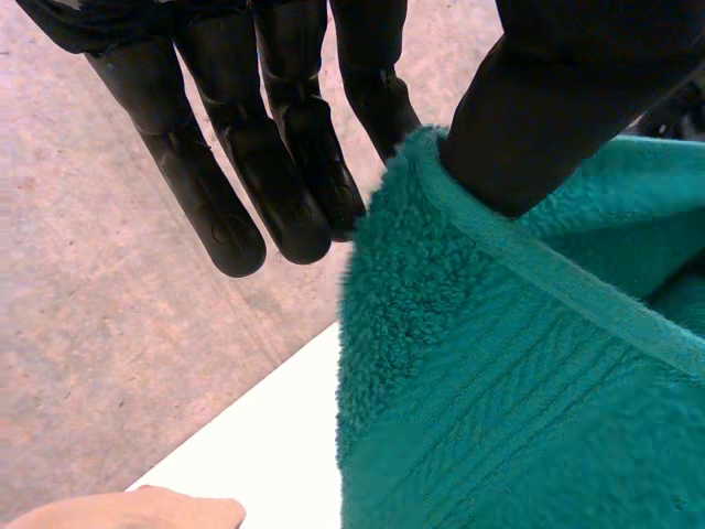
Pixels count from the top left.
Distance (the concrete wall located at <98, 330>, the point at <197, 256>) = 16.4 cm
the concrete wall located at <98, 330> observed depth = 57.8 cm
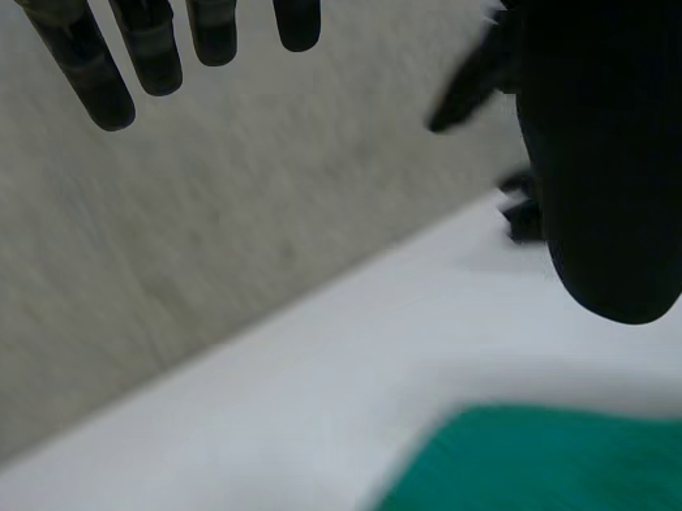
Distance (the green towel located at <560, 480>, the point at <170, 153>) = 56.1 cm
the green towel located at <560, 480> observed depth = 26.7 cm
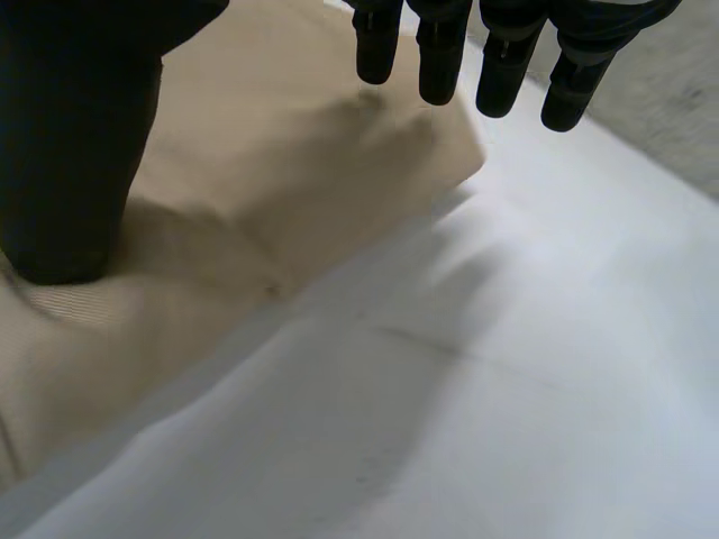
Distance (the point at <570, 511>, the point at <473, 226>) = 14.6 cm
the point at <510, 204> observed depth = 28.2 cm
